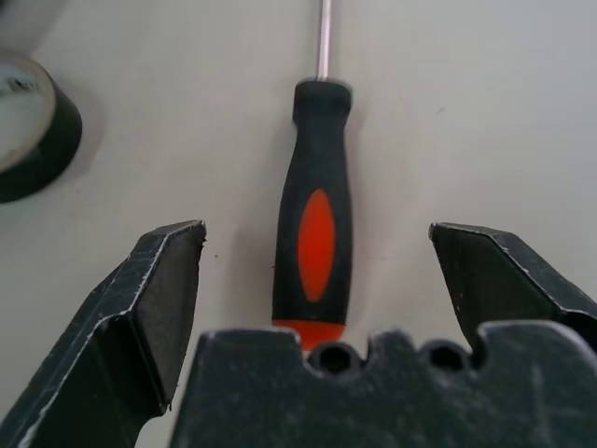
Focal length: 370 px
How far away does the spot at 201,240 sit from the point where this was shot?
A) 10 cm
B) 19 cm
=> A) 10 cm
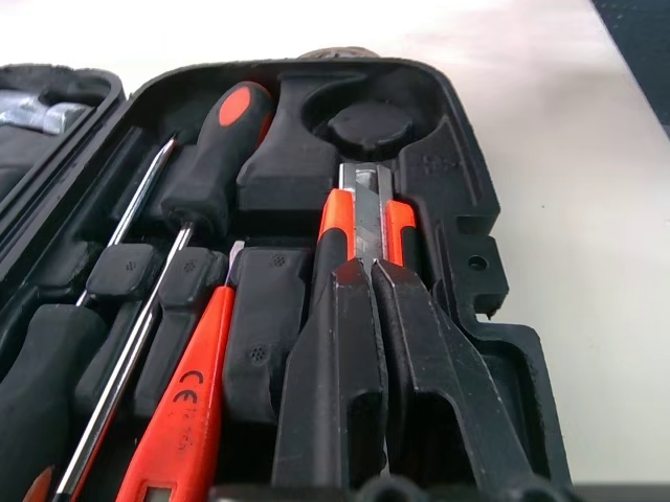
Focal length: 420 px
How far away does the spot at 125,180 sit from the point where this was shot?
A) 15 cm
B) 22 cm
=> A) 15 cm
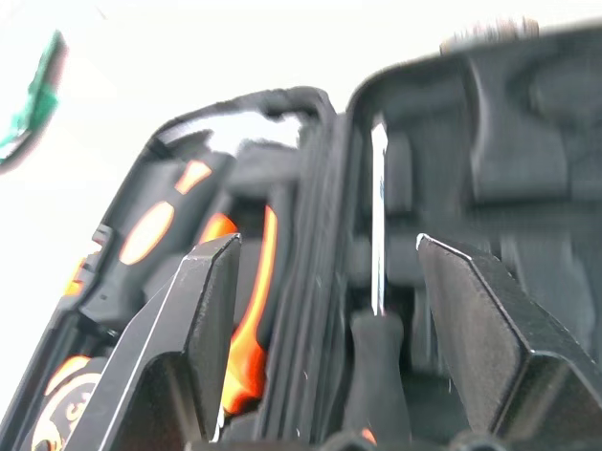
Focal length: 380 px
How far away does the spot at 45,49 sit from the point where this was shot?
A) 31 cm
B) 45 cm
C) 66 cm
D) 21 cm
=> B) 45 cm
